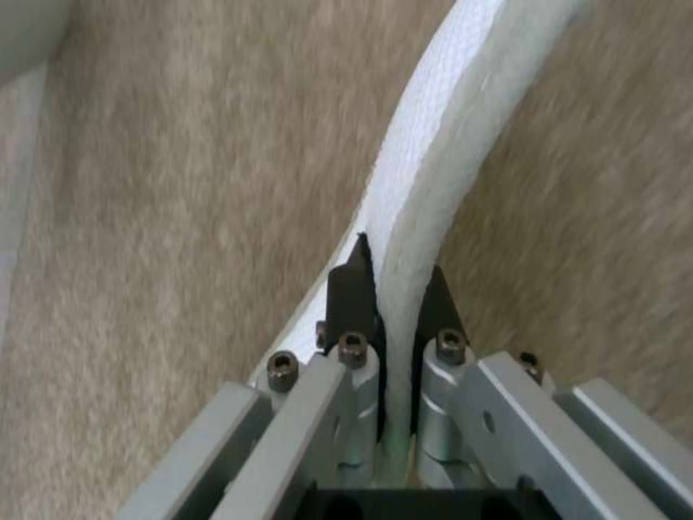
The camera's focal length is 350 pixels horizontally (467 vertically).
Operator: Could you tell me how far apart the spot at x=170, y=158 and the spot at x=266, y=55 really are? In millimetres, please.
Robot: It's about 90 millimetres.
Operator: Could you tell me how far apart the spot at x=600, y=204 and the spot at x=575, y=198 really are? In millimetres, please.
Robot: It's about 8 millimetres.
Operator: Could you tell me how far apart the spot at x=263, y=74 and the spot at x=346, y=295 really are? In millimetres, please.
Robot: It's about 142 millimetres.
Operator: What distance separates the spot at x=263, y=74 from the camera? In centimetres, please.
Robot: Roughly 20.6 centimetres.
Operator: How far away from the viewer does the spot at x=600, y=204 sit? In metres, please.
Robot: I'd estimate 0.127 metres.
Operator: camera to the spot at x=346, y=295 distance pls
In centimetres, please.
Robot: 10.7 centimetres, roughly.
